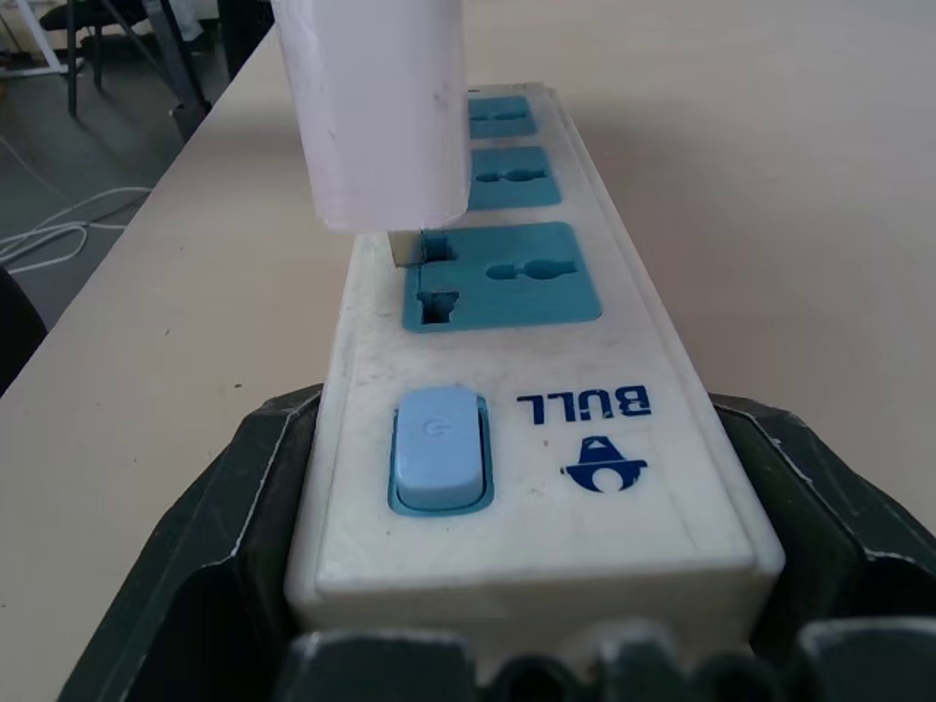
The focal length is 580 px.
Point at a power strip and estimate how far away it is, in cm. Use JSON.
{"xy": [514, 397], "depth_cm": 7.9}
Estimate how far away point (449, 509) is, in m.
0.068
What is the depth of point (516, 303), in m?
0.095
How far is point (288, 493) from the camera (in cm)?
6.9
